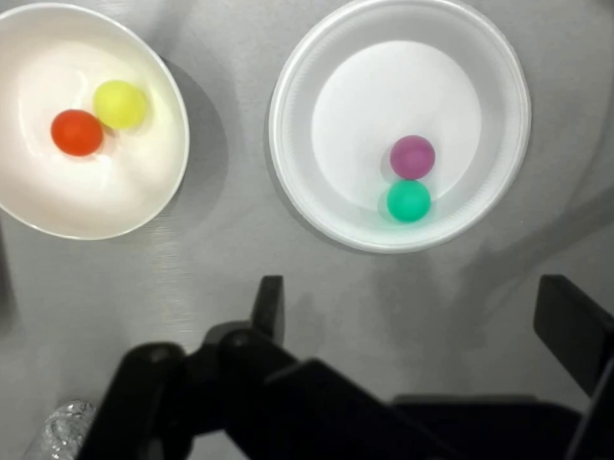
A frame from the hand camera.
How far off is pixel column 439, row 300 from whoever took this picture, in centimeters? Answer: 49 cm.
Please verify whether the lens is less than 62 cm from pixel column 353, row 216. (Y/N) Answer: Y.
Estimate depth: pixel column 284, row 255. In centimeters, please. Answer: 47 cm.
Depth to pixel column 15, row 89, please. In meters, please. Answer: 0.39 m.
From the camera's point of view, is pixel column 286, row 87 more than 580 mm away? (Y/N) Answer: N.
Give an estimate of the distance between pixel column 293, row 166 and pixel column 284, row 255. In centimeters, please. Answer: 10 cm.
